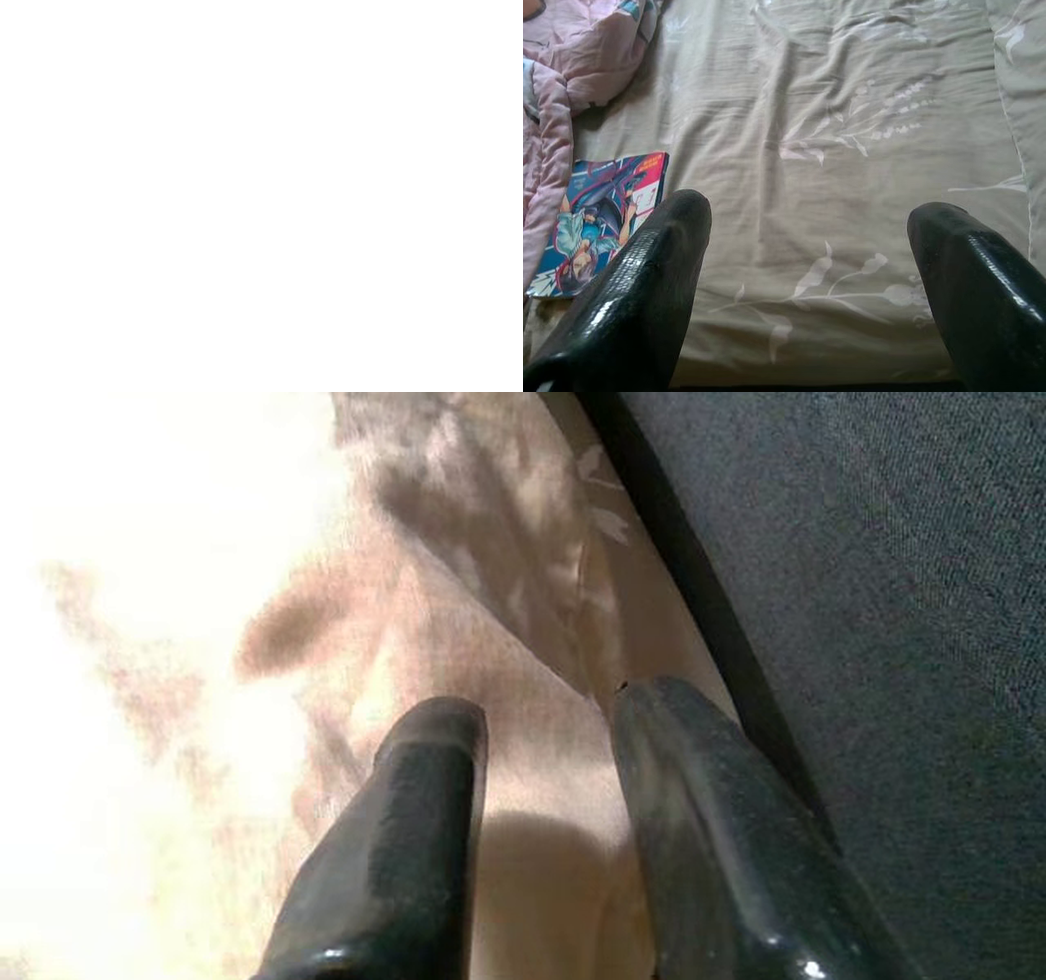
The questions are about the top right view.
Input: Taking the spot at pixel <830, 269> as the closer one, how much farther is the spot at pixel <542, 141>?
Output: The spot at pixel <542, 141> is 0.155m farther back.
Input: How far is the book @ <601, 208> from me, looking through this camera?
Output: 0.463m.
Input: Quick one: depth of the spot at pixel <774, 171>?
Output: Maybe 0.441m.
Input: Which of the spot at pixel <938, 285> or the spot at pixel <757, 253> is the shorter distance from the camera?
Output: That's the spot at pixel <938, 285>.
